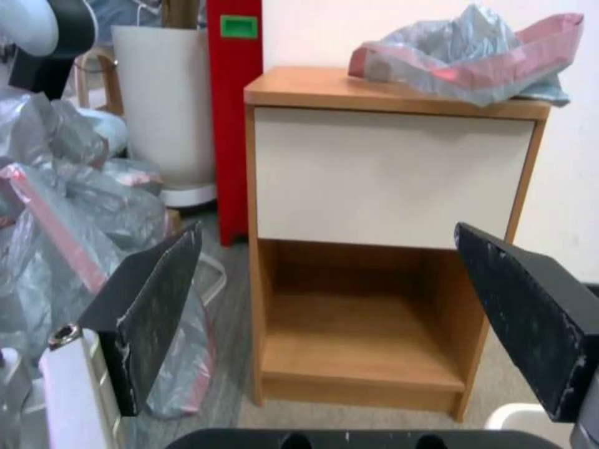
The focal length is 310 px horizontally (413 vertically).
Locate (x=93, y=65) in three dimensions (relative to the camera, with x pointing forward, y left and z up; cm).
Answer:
(161.7, 109.9, 63.7)

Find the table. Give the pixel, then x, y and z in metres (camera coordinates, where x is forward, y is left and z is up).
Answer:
(393,174), at (0.415, -0.127, 0.051)

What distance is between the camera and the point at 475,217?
43.1 centimetres

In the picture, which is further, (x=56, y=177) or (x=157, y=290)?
(x=56, y=177)

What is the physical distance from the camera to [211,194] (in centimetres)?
115.5

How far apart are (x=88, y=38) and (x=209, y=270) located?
785 mm

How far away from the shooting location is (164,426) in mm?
554

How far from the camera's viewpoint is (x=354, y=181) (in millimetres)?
422

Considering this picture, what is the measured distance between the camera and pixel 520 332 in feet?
0.283

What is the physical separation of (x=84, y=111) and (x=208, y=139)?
64.5cm

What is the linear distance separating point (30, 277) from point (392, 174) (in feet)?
1.988

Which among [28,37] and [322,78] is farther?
[28,37]

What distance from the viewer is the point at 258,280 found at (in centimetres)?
49.6

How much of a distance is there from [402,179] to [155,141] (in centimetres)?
88.1

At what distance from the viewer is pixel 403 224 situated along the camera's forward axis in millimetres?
443

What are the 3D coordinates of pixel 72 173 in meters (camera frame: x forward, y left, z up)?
(0.777, 0.583, 0.100)

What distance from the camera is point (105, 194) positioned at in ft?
2.575

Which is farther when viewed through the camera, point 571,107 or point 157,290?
point 571,107
